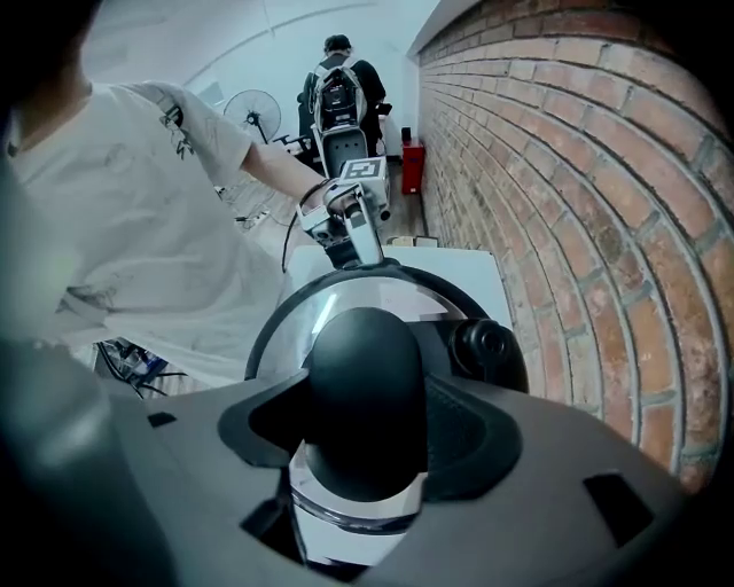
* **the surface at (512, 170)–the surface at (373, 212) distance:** 39.7 centimetres
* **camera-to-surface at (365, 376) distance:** 9.0 centimetres
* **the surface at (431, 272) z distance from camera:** 41.2 centimetres
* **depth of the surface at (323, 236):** 25.7 centimetres
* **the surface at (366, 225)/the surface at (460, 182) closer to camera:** The surface at (366, 225)
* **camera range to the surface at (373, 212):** 24.1 centimetres
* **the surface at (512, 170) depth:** 30.3 centimetres
